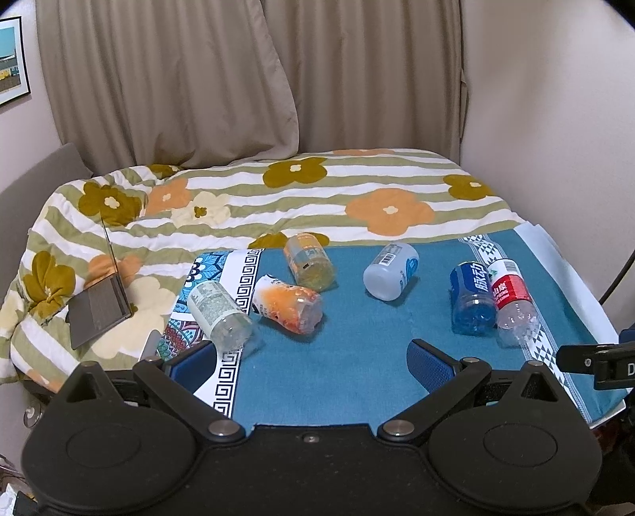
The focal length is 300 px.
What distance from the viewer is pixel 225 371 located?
14.19 inches

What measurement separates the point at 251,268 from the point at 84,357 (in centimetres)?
56.5

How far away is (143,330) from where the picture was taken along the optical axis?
2.139 ft

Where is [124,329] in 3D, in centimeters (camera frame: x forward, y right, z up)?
(65.1, -48.9, -14.1)

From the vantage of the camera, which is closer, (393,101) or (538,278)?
(538,278)

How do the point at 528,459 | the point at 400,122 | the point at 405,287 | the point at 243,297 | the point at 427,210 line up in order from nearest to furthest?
the point at 528,459 → the point at 405,287 → the point at 243,297 → the point at 427,210 → the point at 400,122

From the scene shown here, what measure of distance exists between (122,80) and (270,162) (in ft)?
3.07

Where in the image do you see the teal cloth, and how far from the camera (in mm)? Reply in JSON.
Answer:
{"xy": [357, 349], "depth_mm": 372}

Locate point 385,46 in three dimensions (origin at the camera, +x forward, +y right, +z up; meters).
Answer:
(1.079, 0.352, 1.099)

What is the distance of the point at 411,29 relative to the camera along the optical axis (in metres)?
1.01

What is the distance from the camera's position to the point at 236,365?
0.37 m

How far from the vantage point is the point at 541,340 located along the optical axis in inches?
13.18

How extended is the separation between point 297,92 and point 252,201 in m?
0.66

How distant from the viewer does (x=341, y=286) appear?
1.502 feet

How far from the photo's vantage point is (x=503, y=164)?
1.04 m

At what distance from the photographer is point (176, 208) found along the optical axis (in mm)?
1108

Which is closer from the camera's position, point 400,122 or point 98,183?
point 98,183

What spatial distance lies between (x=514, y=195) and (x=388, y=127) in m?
0.74
